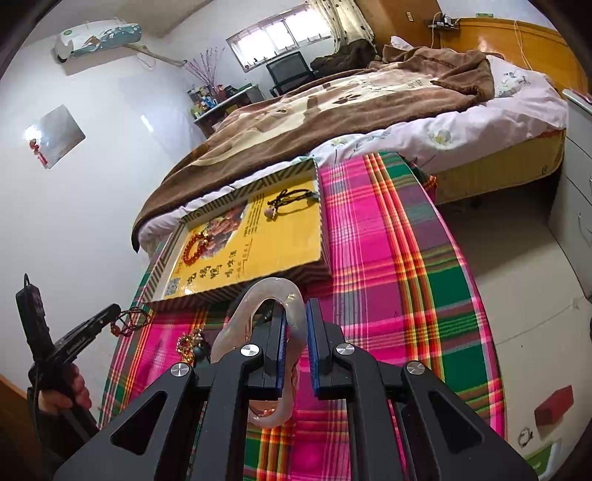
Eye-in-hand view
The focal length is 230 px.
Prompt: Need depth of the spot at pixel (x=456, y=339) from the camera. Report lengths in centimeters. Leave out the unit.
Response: 14.1

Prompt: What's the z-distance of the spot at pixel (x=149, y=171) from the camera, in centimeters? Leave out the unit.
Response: 154.4

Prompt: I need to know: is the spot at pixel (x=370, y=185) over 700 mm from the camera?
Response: No

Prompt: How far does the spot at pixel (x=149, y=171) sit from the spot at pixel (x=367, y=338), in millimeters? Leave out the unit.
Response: 2002

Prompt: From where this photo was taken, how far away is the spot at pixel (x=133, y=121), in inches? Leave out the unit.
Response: 54.0

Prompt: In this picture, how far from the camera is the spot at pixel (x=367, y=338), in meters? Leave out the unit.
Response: 0.182

